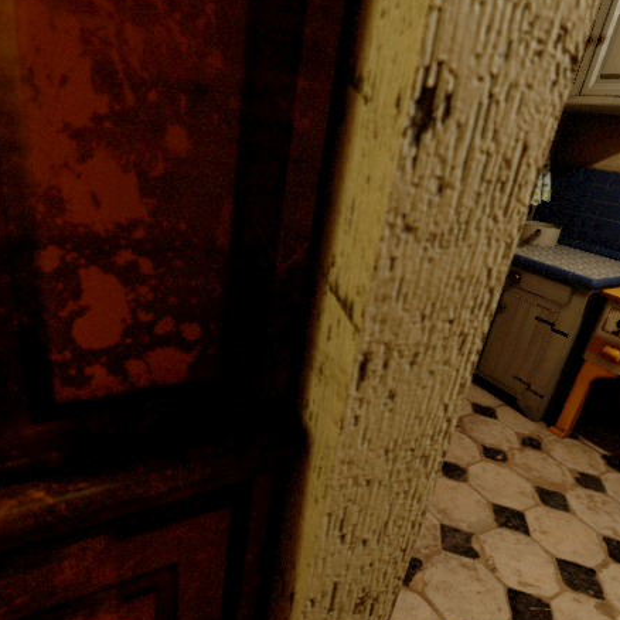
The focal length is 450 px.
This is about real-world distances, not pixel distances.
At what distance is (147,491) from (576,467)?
7.56 feet

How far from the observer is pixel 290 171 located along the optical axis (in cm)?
48

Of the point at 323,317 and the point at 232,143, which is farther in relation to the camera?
the point at 323,317

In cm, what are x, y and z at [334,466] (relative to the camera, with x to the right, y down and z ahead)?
(3, 20, 57)

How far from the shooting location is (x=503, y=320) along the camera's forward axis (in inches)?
103

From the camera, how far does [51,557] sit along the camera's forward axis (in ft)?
1.61

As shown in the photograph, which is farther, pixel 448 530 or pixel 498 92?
pixel 448 530

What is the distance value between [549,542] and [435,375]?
5.18 feet

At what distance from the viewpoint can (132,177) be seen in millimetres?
394

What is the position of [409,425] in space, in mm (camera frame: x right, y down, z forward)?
(131, 157, 624)

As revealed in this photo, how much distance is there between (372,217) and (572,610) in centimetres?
168

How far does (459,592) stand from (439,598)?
0.08m

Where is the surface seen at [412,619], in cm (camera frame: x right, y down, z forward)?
(30, 94, 138)

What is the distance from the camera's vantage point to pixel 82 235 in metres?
0.39

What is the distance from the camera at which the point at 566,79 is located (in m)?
0.52

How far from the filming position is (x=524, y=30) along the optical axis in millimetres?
455

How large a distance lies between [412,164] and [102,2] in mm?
292

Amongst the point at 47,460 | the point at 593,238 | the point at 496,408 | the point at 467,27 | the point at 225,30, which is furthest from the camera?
the point at 593,238

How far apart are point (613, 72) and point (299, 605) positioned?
2590 mm

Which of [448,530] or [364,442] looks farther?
[448,530]

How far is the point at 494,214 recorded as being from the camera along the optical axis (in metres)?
0.54

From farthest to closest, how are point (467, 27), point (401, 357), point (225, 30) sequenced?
point (401, 357) > point (467, 27) > point (225, 30)

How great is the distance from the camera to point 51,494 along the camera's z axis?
437 mm
